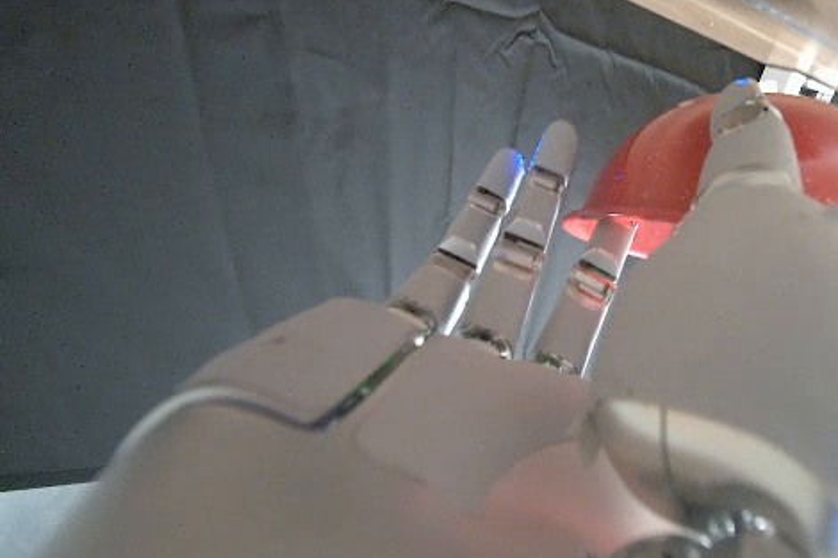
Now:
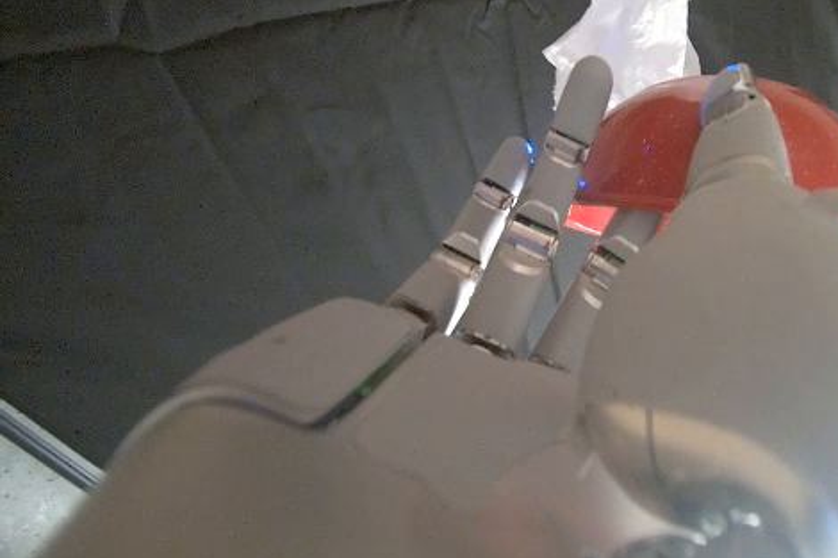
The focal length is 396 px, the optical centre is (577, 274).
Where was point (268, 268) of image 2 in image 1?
[189, 182]
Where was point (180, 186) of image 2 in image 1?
[124, 60]
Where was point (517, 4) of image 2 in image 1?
[542, 49]
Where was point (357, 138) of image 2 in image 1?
[345, 96]
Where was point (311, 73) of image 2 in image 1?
[322, 18]
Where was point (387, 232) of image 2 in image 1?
[339, 196]
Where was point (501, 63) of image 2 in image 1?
[510, 91]
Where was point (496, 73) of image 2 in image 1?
[502, 98]
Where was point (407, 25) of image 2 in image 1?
[435, 20]
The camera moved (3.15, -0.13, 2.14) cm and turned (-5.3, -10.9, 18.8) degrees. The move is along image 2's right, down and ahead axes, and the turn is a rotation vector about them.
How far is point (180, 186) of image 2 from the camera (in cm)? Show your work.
Match in image 1: (124, 60)
Lens distortion: small, but non-square pixels can throw off triangulation
Depth ≈ 48.6 cm
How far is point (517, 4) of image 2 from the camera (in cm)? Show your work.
Match in image 1: (542, 49)
Lens distortion: small, but non-square pixels can throw off triangulation
Depth ≈ 53.8 cm
